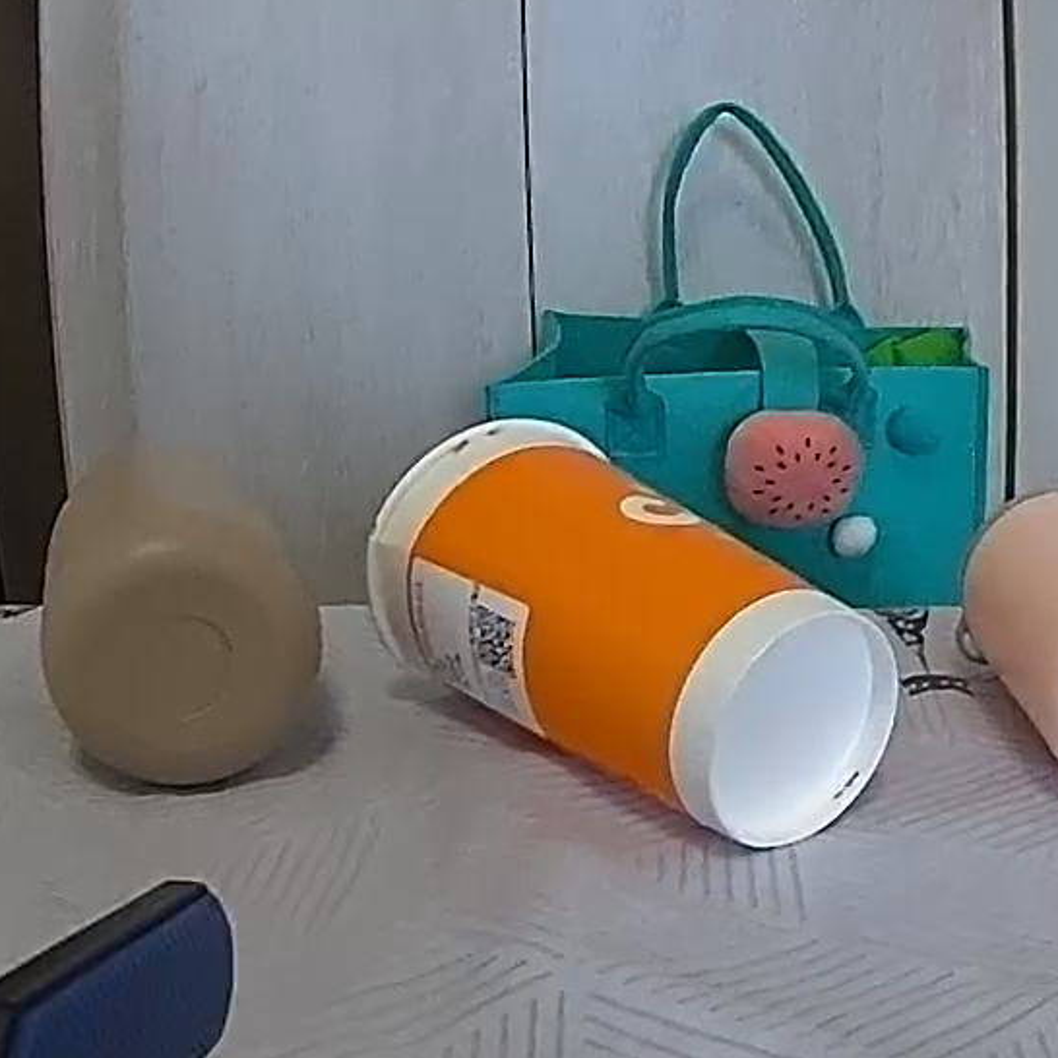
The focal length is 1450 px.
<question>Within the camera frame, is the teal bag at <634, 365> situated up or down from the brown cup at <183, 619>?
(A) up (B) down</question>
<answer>A</answer>
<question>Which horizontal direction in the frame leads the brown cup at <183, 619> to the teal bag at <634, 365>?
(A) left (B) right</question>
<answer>B</answer>
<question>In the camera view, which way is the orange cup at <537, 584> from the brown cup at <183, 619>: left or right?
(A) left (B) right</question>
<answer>B</answer>
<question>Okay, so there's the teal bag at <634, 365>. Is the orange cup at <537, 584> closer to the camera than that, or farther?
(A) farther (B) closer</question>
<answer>B</answer>
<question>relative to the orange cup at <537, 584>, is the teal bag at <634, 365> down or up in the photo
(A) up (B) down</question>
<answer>A</answer>
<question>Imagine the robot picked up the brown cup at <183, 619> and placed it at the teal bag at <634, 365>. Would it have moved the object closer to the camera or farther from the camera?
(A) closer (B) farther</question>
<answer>B</answer>
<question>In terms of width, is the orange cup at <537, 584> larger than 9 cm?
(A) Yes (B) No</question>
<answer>B</answer>
